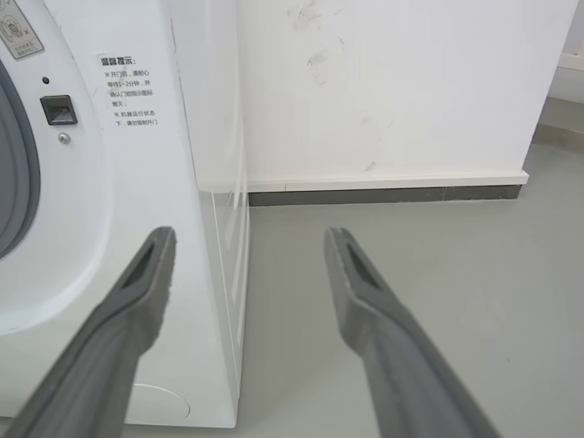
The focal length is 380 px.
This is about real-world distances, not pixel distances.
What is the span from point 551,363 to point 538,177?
61.9 cm

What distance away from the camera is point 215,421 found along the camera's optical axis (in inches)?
19.95

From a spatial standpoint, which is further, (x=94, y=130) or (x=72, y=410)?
(x=94, y=130)

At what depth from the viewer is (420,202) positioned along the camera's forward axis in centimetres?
100.9

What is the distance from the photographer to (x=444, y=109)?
872mm

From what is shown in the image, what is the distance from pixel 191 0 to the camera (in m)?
0.28

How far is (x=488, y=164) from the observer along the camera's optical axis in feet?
3.13

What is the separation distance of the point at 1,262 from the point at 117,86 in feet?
0.82

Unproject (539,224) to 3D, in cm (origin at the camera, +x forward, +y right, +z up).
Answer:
(92.6, 55.9, -1.2)

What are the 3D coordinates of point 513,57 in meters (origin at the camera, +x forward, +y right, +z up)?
(0.810, 0.444, 0.327)

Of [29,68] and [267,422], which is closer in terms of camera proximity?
[29,68]

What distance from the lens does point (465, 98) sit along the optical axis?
2.818 ft

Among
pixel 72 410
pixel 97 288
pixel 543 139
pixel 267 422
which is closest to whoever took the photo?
pixel 72 410

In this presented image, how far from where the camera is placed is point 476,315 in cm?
71.7

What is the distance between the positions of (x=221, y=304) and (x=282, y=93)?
1.904 ft

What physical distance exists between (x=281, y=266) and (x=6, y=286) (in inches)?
21.08

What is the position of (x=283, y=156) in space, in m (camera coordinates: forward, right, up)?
(0.932, -0.023, 0.156)

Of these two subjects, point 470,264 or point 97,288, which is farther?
point 470,264

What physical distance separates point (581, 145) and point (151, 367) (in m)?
1.32

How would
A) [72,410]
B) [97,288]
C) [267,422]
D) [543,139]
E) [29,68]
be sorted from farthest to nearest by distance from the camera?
1. [543,139]
2. [267,422]
3. [97,288]
4. [29,68]
5. [72,410]

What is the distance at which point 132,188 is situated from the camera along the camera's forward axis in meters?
0.28

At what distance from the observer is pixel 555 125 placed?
1231 millimetres

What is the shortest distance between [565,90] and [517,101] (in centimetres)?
65.7
